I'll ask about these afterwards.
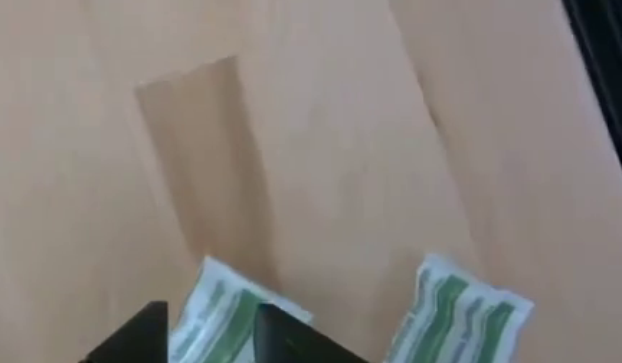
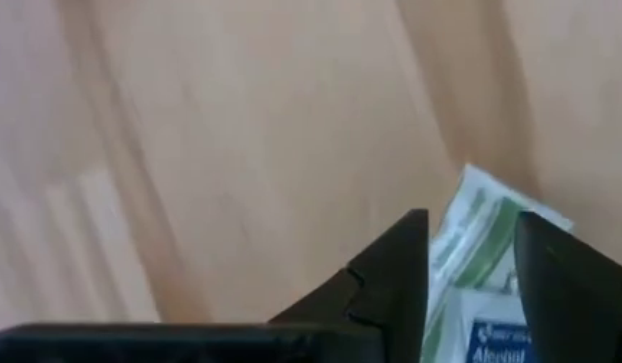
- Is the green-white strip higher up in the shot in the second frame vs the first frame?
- Yes.
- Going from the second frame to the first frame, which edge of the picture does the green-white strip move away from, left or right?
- Right.
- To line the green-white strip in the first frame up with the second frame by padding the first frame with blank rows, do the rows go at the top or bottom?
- Bottom.
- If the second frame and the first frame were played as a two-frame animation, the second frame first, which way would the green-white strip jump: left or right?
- Left.
